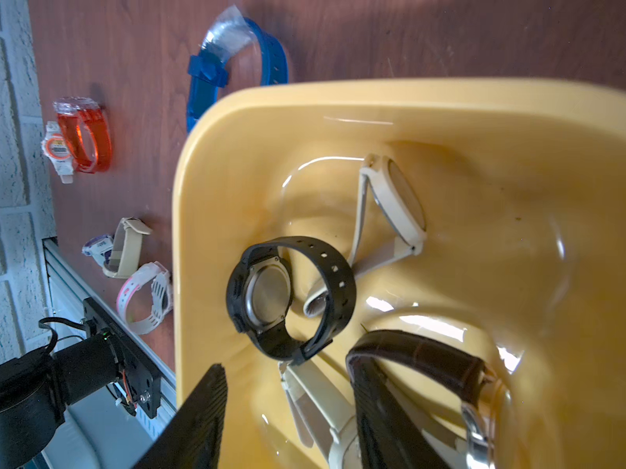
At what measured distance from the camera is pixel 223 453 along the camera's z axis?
17.1 cm

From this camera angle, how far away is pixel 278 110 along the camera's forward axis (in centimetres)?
8.5

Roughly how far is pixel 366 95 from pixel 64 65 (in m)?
0.399

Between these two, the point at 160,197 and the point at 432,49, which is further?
the point at 160,197

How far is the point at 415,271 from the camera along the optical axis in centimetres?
13.0

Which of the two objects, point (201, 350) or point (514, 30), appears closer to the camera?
point (514, 30)

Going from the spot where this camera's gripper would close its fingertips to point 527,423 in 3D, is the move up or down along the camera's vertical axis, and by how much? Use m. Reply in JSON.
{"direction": "down", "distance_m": 0.024}

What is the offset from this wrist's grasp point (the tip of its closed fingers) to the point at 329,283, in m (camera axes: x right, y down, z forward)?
(0.014, -0.030, 0.019)

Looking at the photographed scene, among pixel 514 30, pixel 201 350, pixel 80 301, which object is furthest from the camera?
pixel 80 301

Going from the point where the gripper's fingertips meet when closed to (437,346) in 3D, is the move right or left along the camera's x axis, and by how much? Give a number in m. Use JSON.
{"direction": "right", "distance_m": 0.057}

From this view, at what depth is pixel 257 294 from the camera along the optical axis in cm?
14.2

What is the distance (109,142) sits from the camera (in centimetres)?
25.3

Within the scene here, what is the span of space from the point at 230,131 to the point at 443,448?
0.501 ft

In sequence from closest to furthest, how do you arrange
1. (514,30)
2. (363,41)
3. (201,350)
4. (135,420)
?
(514,30)
(363,41)
(201,350)
(135,420)

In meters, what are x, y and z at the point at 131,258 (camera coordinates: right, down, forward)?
(-0.184, 0.022, 0.252)

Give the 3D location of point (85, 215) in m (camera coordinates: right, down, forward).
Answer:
(-0.293, -0.023, 0.317)

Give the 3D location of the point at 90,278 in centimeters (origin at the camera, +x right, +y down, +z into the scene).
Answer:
(-31.9, 5.9, 35.3)

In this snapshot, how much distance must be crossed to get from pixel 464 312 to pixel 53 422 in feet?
1.310

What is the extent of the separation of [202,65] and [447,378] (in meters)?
0.190

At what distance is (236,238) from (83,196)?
11.77 inches

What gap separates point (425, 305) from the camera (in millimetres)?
131

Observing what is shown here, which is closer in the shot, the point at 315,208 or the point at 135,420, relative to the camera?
the point at 315,208

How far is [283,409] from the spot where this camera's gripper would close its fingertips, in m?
0.118

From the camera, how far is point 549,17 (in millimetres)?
95

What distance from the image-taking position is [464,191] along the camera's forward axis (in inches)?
4.51

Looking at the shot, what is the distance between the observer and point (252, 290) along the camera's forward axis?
5.50 inches

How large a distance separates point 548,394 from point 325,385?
97mm
